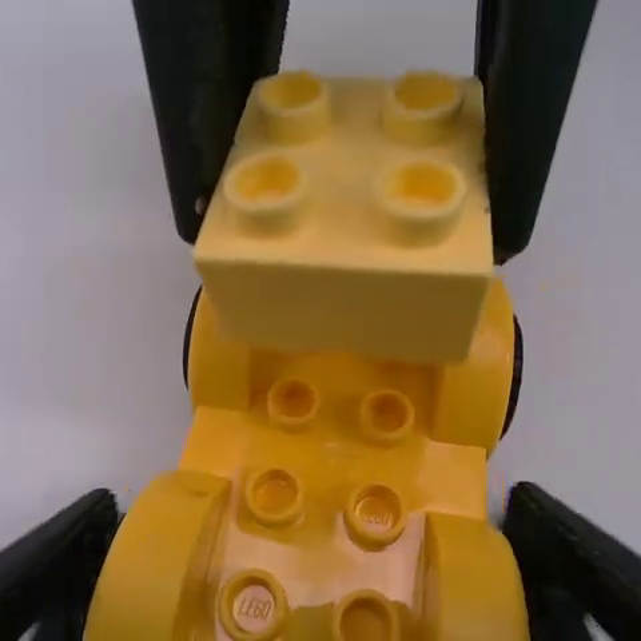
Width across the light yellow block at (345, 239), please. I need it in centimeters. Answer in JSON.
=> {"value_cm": 3.1}
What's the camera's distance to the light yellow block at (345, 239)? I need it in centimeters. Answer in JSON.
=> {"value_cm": 5.6}
